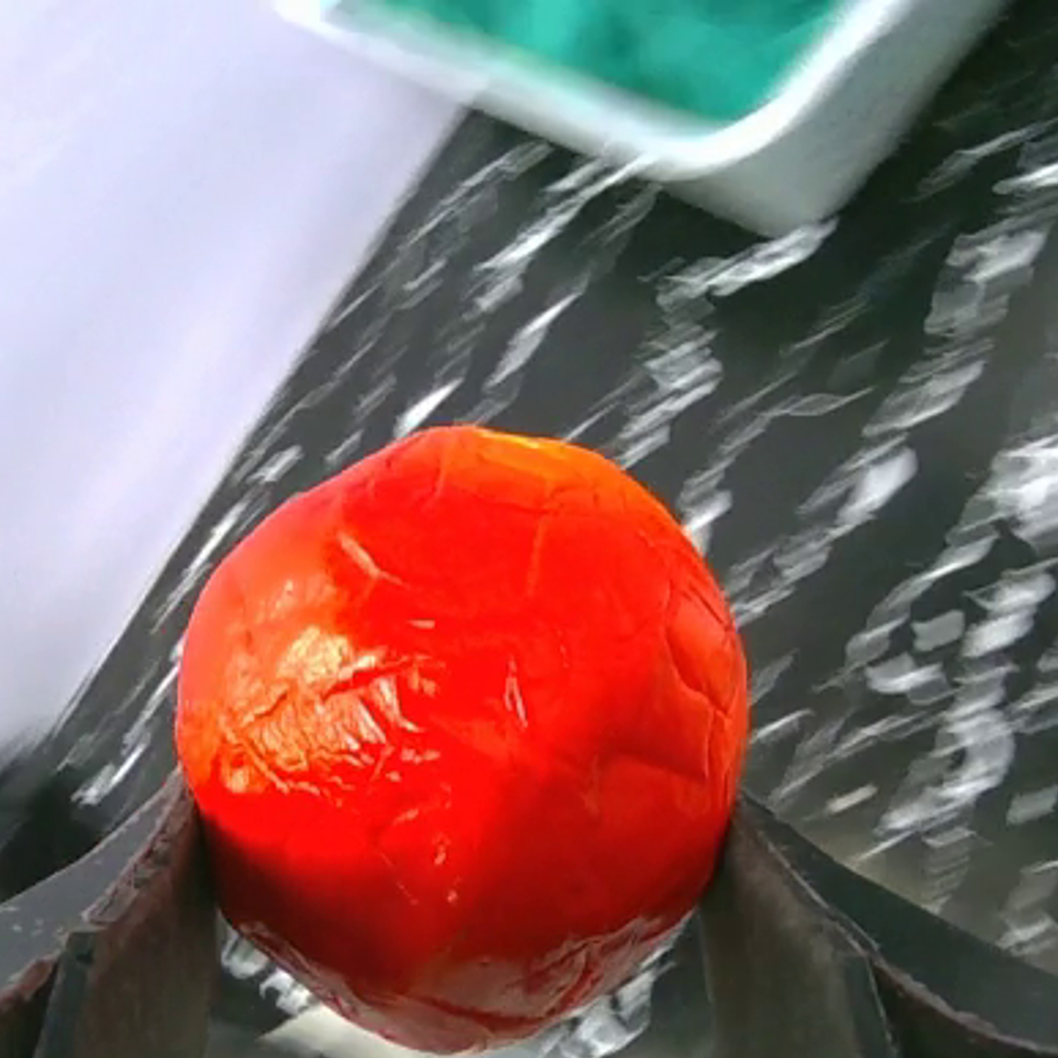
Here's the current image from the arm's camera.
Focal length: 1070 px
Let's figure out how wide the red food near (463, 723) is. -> around 2.6 inches
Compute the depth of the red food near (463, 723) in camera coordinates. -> around 4.2 inches
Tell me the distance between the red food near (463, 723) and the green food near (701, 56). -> around 14.0 inches
